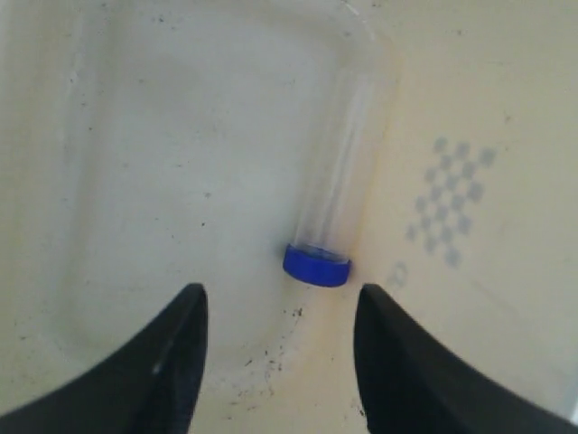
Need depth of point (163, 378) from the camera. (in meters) Approximately 0.08 meters
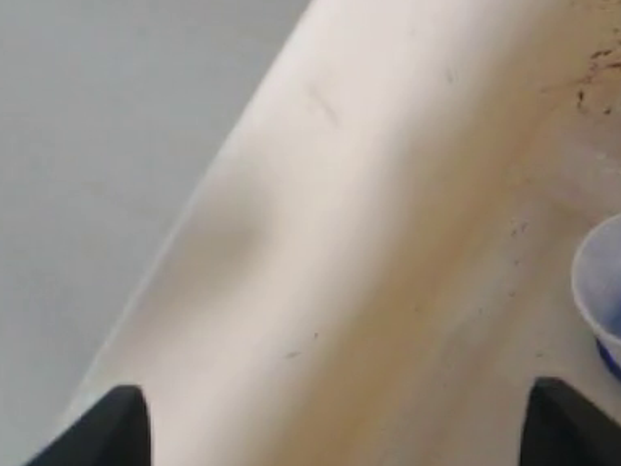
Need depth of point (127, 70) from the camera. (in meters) Approximately 0.38 meters
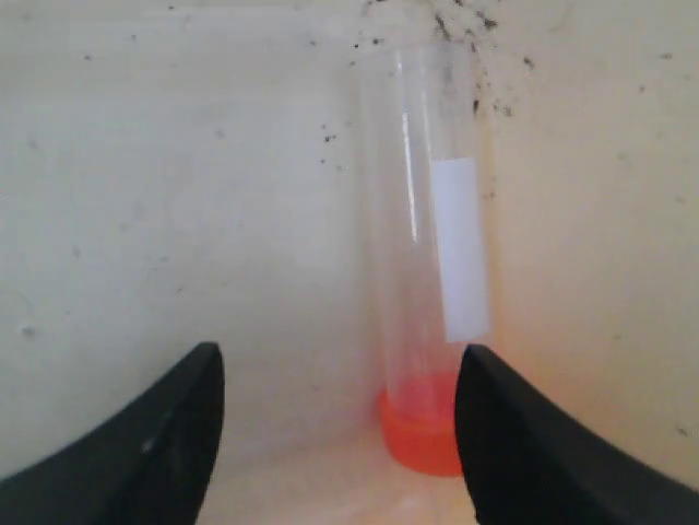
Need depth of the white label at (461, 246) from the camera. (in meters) Approximately 0.14 meters
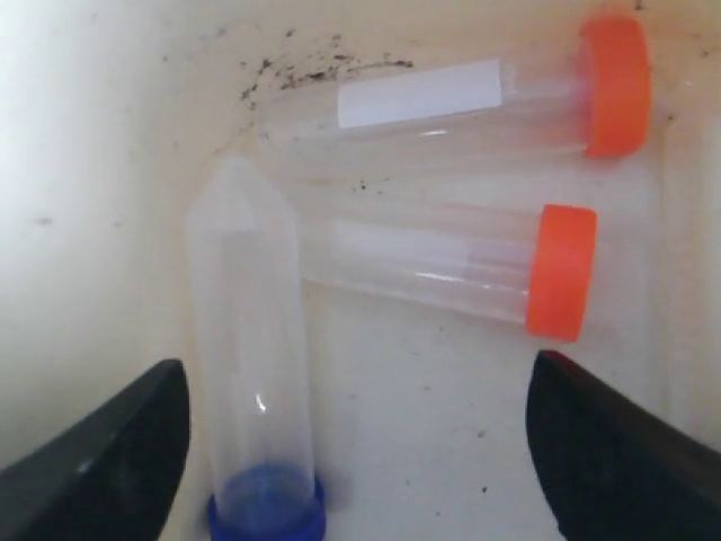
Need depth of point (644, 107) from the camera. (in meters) Approximately 0.14 meters
